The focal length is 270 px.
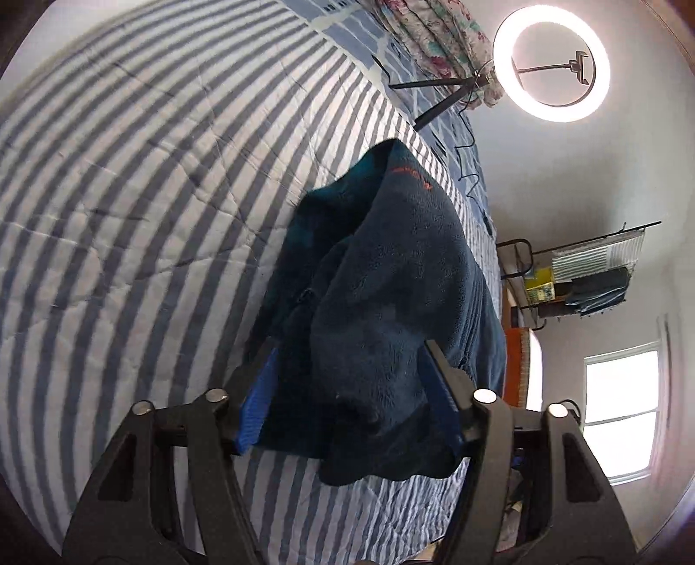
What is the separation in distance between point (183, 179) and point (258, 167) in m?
0.069

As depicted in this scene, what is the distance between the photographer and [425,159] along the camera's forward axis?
1.599ft

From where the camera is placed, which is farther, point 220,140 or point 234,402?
point 220,140

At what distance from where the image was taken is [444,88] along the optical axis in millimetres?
787

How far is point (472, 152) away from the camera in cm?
99.6

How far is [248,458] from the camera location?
6.01 inches

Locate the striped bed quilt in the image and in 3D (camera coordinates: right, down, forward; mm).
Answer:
(130, 217), at (-139, -38, 127)

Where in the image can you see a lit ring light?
(552, 63)

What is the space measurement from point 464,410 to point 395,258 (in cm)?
9.6

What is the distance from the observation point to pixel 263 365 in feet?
0.307

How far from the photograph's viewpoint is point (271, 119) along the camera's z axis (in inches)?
8.75

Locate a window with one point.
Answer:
(621,413)

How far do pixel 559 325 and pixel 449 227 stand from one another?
4048 mm

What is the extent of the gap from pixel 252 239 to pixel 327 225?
0.063 metres

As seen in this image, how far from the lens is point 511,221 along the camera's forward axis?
6.746ft

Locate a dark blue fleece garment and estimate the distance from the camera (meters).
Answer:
(382, 278), 0.148 meters

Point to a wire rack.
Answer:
[578,270]

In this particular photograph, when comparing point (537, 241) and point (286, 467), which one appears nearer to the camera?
point (286, 467)

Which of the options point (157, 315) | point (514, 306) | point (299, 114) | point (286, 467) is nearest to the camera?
point (157, 315)

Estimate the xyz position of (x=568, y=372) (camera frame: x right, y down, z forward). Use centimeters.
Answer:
(305.6, 131.8, 257.3)

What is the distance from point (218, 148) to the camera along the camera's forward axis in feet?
0.590

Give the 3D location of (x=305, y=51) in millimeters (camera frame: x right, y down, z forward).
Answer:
(-60, -322, 279)

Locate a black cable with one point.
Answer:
[458,157]
